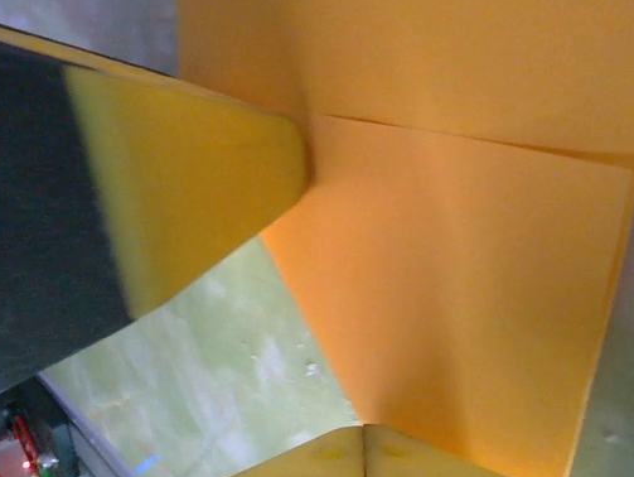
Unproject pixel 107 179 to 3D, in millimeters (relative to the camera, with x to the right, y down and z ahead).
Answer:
(-28, -8, 68)

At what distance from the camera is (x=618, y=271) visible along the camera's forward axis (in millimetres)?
59

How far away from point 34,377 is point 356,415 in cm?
30.6

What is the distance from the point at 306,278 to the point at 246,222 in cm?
2.5

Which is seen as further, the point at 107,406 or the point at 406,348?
the point at 107,406

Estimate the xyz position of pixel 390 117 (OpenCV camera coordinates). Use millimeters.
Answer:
(12, -19, 79)

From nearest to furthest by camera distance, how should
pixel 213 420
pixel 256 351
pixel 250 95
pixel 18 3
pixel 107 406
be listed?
pixel 250 95, pixel 256 351, pixel 213 420, pixel 18 3, pixel 107 406

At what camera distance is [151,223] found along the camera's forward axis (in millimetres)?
72

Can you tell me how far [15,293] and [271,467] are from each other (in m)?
0.044

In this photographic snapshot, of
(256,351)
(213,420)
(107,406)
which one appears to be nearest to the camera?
(256,351)

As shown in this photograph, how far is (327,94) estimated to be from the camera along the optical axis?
0.087m

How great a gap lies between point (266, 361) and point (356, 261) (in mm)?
47

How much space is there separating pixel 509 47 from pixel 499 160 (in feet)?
0.048

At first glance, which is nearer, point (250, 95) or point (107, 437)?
point (250, 95)

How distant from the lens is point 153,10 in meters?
0.121

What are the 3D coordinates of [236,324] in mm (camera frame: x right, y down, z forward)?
(-21, 23, 131)

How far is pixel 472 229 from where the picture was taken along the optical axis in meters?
0.073

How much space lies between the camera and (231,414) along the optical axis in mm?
147

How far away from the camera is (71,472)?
1.054 ft

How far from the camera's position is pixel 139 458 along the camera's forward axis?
225 millimetres

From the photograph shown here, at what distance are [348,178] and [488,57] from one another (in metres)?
0.032

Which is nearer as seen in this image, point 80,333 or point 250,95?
point 80,333

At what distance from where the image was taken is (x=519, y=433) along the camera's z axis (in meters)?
0.075
